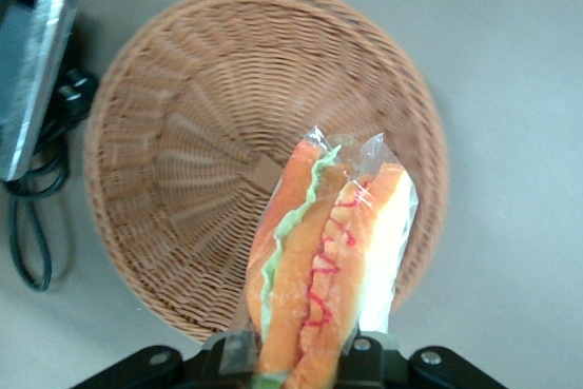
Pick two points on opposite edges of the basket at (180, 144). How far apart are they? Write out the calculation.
Actual size ~ 28.6 cm
Edges: (89, 190), (436, 115)
Apparent size = sqrt((436 - 89)**2 + (190 - 115)**2) = 355 px
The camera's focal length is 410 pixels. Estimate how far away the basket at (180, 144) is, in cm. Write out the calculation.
Distance from the camera = focal length * actual size / apparent size = 410 * 28.6 / 355 = 33.0 cm
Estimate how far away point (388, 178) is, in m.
0.179
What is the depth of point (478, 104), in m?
0.337
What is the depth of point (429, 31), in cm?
33.5
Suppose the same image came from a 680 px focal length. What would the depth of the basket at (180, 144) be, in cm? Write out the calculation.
Distance from the camera = focal length * actual size / apparent size = 680 * 28.6 / 355 = 54.8 cm
